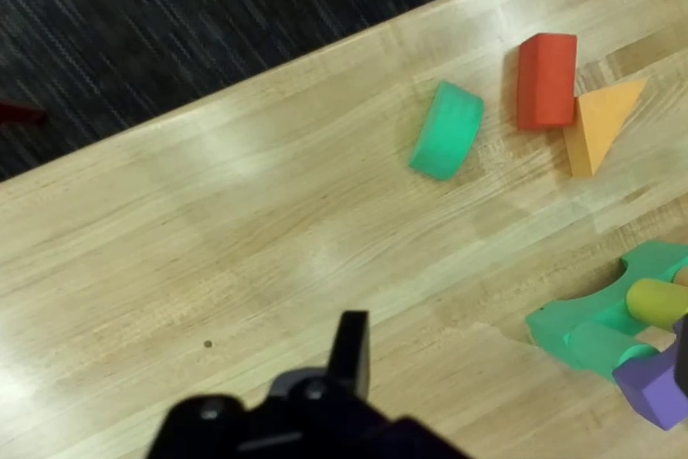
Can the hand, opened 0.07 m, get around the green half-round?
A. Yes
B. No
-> A.
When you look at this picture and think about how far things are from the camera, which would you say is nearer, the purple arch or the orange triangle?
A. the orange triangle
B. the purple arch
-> B.
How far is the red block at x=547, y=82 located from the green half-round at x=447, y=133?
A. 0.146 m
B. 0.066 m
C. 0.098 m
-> C.
